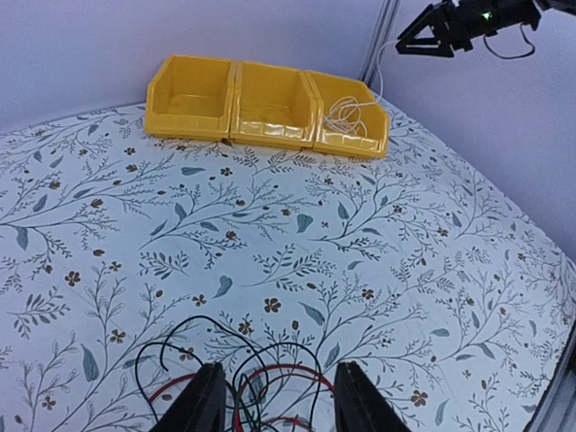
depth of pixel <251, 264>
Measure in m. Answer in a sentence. Looking through the camera, pixel <251, 264> is about 0.334 m away.
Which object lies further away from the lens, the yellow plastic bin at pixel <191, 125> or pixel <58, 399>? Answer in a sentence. Measured from the camera, the farther of the yellow plastic bin at pixel <191, 125> and pixel <58, 399> is the yellow plastic bin at pixel <191, 125>.
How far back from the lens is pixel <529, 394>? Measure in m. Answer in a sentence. Looking through the camera, pixel <529, 394> is about 0.273 m away.
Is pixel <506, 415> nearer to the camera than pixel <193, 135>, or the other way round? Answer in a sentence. In this photo, of pixel <193, 135> and pixel <506, 415>, the one closer to the camera is pixel <506, 415>.
